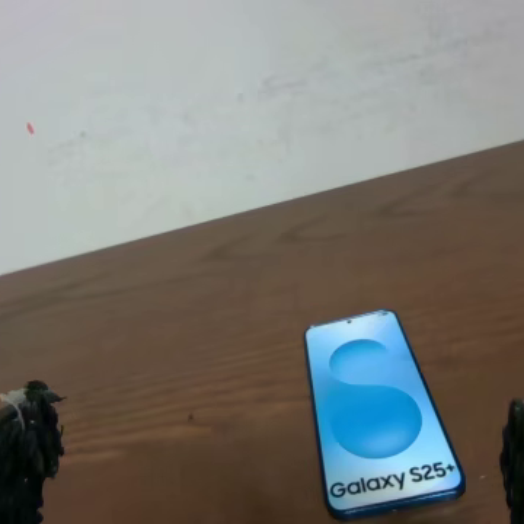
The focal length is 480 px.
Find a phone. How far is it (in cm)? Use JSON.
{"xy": [389, 463], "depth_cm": 26.2}
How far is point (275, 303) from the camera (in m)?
0.428
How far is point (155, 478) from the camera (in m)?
0.296
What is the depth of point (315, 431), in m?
0.301
